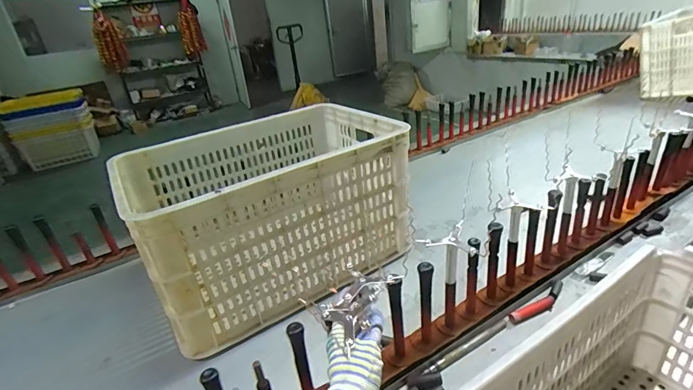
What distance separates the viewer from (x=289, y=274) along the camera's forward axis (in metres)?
0.710

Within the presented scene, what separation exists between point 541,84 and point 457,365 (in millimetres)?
1565

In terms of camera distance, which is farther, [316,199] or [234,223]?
[316,199]

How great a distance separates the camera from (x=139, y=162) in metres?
0.828

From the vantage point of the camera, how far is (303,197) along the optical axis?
680 millimetres

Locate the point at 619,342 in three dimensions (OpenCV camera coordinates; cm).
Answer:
(48.0, 25.9, 66.9)

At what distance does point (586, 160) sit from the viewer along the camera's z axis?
4.160 ft

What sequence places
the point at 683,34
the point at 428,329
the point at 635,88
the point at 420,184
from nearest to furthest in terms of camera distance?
the point at 428,329
the point at 420,184
the point at 683,34
the point at 635,88

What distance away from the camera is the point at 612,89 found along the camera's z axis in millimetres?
1947

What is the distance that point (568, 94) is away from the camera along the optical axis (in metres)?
1.824

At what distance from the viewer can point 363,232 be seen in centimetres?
78.9

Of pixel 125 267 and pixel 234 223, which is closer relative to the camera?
pixel 234 223

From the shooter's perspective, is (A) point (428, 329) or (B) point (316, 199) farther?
(B) point (316, 199)

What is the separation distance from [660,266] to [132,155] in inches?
40.67

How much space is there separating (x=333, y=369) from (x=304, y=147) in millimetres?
728

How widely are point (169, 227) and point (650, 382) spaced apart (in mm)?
904

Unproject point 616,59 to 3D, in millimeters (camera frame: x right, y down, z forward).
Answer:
(1448, -727, 2034)

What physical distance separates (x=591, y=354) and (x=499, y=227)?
0.824 feet

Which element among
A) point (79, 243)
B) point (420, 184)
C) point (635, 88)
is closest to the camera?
point (79, 243)

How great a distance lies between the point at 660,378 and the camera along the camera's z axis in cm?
71.5

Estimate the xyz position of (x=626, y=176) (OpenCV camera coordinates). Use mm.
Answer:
(610, -40, 829)

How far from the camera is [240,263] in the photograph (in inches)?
25.44

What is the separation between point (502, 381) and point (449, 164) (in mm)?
1030
